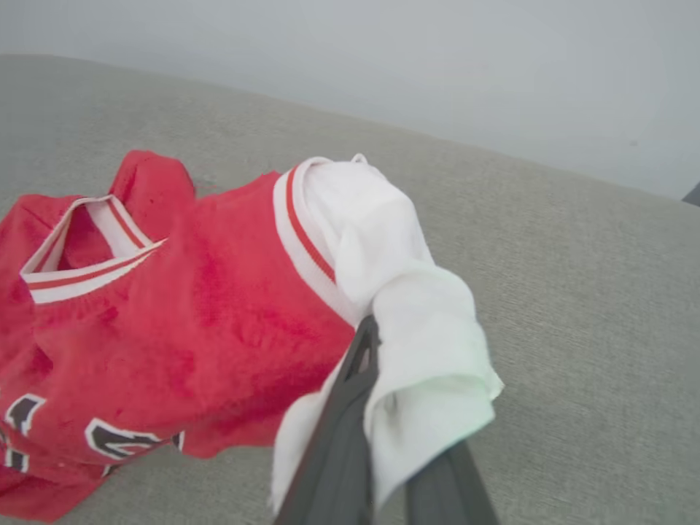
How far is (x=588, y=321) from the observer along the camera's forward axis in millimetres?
237

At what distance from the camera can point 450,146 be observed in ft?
1.138

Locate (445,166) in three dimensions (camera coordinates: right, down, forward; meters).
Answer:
(0.089, -0.088, 0.327)

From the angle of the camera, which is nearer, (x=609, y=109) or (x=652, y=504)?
(x=652, y=504)

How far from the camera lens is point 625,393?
8.28 inches

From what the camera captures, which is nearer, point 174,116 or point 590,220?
point 590,220

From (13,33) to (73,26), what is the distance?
0.143m

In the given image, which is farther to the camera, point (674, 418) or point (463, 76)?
point (463, 76)

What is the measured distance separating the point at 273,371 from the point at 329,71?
461 mm

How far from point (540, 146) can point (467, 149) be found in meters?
0.198

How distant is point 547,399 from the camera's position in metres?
0.210

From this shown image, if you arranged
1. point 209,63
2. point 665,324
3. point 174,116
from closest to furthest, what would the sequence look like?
point 665,324
point 174,116
point 209,63

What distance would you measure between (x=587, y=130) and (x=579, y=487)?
0.420m

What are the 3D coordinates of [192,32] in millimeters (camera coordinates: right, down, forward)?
(-222, -326, 522)

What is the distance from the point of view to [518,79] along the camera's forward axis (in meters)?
0.416

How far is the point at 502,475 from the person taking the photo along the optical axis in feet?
0.629

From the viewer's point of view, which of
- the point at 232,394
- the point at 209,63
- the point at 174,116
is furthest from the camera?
the point at 209,63

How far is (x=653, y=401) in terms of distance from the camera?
0.207 m

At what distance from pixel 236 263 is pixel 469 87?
1.356 ft

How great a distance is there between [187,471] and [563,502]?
0.207 meters

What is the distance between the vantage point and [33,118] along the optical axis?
15.63 inches

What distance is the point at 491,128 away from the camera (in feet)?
1.561

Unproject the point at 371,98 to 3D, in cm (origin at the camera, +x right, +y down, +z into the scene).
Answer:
(3.1, -22.9, 50.4)
